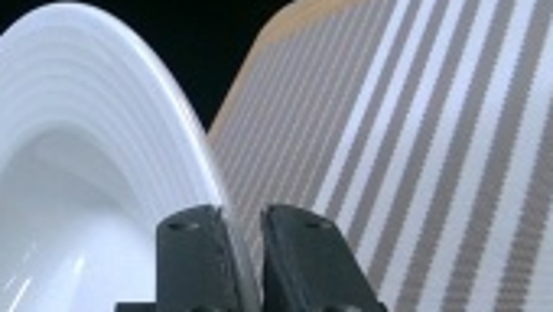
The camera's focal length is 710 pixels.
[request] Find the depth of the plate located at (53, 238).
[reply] 20.9 centimetres.
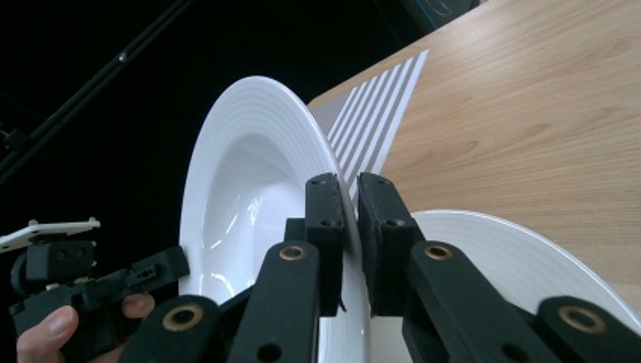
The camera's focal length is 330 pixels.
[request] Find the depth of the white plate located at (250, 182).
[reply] 21.9 centimetres.
